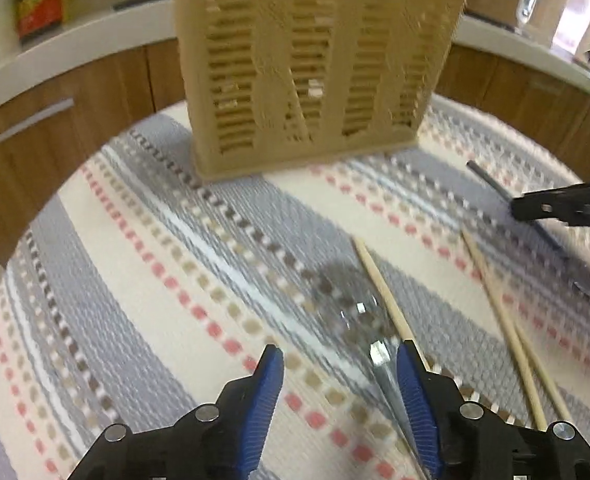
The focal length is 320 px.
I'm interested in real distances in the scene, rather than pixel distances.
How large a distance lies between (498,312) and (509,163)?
18.1cm

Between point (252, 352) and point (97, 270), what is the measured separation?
0.112 meters

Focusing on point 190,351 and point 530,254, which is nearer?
point 190,351

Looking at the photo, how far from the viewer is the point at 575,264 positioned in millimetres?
180

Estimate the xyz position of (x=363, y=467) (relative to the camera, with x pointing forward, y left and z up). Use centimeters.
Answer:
(10.8, -2.6, -9.6)

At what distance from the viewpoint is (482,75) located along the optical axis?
47.9cm

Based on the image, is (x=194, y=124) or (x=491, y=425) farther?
(x=194, y=124)

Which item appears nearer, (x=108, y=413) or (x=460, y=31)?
(x=108, y=413)

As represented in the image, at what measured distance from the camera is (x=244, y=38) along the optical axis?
0.478ft

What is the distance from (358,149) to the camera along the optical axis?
0.233m

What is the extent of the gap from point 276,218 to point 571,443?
182 millimetres

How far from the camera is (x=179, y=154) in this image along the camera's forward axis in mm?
239

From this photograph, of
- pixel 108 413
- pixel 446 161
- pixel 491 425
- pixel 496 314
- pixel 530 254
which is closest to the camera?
pixel 491 425

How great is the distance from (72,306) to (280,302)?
0.127m

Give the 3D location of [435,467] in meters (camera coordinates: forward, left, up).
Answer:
(0.056, -0.032, -0.054)

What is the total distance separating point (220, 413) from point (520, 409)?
0.149 m

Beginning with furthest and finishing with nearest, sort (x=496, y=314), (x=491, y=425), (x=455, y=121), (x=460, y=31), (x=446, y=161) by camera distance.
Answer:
(x=460, y=31)
(x=455, y=121)
(x=446, y=161)
(x=496, y=314)
(x=491, y=425)

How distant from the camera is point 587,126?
23.38 inches

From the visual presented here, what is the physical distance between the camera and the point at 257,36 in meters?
0.146

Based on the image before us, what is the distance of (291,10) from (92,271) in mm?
185

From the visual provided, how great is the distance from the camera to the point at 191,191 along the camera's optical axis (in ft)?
0.693

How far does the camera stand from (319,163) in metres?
0.229

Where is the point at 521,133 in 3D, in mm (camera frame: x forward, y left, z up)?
(638, -565, 295)
